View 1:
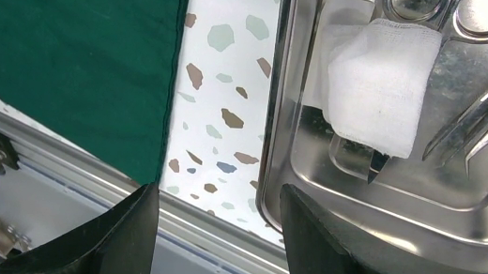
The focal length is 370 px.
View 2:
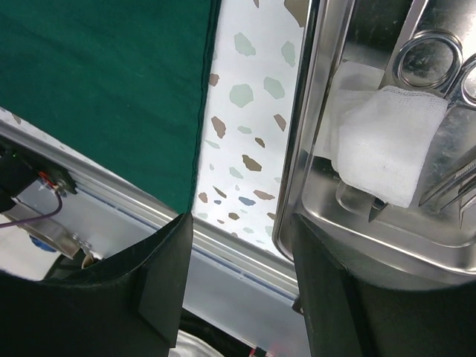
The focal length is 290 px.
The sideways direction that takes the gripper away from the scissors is left.
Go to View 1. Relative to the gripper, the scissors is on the right.
